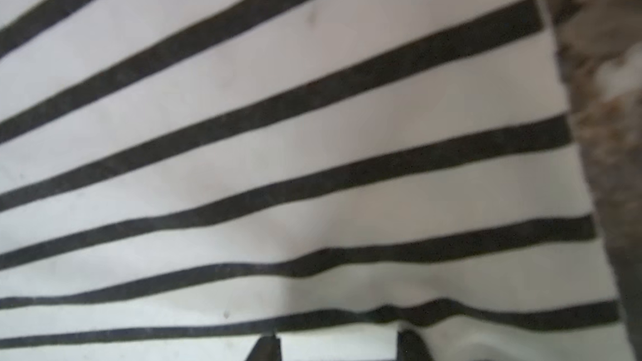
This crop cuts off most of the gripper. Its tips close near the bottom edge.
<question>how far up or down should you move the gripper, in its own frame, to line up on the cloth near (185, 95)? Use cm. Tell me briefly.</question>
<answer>Roughly 5.9 centimeters up.</answer>
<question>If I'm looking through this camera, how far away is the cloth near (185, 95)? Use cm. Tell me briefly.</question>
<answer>Around 8.2 centimeters.</answer>
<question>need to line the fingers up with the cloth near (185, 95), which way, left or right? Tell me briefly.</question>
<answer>The answer is left.</answer>
